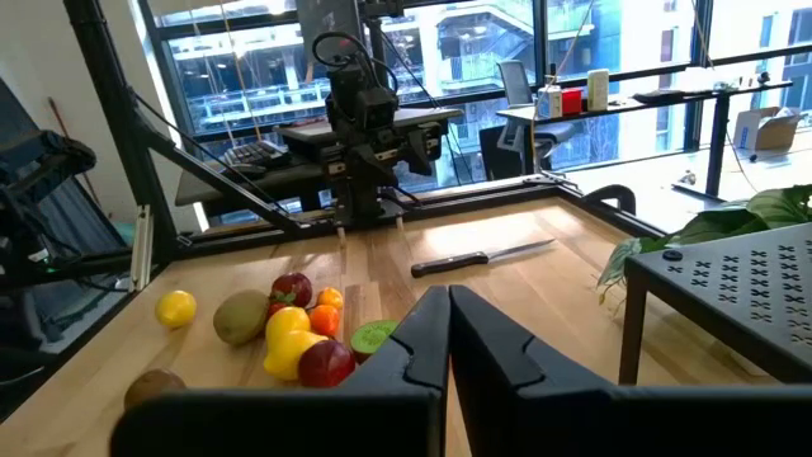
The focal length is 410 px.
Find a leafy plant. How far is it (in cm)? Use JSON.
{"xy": [777, 208], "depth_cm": 27.5}
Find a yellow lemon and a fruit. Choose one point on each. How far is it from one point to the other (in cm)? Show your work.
Yellow lemon: at (175, 306), depth ≈ 48.8 cm
Fruit: at (325, 362), depth ≈ 33.6 cm
Difference across the image ≈ 21.4 cm
Depth difference = 48.8 - 33.6 = 15.2 cm
Total distance = √(difference across the image² + depth difference²) = √(21.4² + 15.2²) = 26.2 cm
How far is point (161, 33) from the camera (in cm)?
326.0
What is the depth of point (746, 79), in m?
2.519
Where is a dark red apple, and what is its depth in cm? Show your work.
Location: (292, 290)
Edges: (274, 283), (311, 292)
Size in pixels = √((311 - 274)² + (292 - 283)²) = 38 px
Real size ≈ 4.4 cm
Depth = focal length · real size / size in pixels = 410 · 4.4 / 38 = 47.5 cm
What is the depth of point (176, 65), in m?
3.340
